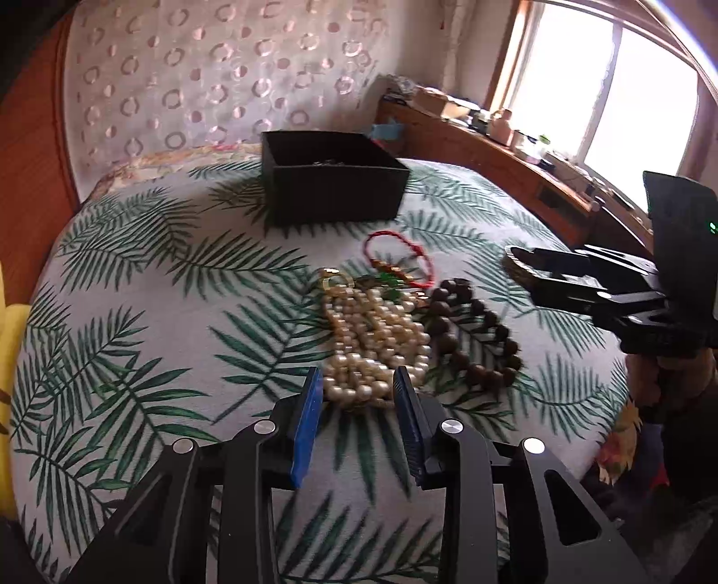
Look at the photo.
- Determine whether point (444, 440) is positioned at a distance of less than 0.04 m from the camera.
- No.
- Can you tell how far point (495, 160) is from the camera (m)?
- Roughly 1.201 m.
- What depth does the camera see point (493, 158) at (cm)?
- Roughly 120.8 cm.
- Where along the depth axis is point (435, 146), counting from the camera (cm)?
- Roughly 152.1 cm.
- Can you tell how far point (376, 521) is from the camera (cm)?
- Roughly 10.1 cm.
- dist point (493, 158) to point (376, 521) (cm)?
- Roughly 159.5 cm.
